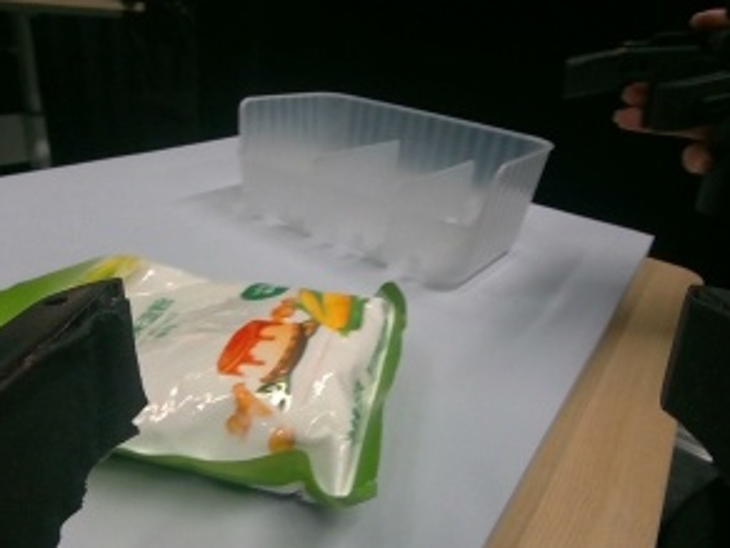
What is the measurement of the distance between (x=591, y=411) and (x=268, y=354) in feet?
0.652

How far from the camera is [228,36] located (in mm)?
1385

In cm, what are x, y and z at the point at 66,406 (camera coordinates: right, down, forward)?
(-3.6, 1.6, 6.4)

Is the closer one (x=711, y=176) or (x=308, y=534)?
(x=308, y=534)

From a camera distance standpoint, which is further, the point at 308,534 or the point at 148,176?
the point at 148,176

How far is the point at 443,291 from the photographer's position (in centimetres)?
38.4

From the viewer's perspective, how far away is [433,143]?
493 millimetres

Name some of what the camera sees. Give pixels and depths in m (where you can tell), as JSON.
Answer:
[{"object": "divided tray", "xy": [398, 186]}, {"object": "green-and-white bag", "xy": [248, 369], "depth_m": 0.214}]

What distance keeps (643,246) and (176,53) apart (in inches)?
68.08

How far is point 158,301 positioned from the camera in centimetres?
28.4

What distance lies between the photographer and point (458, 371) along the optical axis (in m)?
0.300

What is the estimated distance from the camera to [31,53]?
5.072 ft

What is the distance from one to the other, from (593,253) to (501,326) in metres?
0.182

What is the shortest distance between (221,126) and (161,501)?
1.490 meters

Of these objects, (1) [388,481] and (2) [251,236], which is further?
(2) [251,236]

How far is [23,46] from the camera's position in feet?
4.997

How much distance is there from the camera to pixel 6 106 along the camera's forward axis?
1.656 meters

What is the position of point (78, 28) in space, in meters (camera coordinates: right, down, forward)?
(-1.085, -0.928, 2.022)
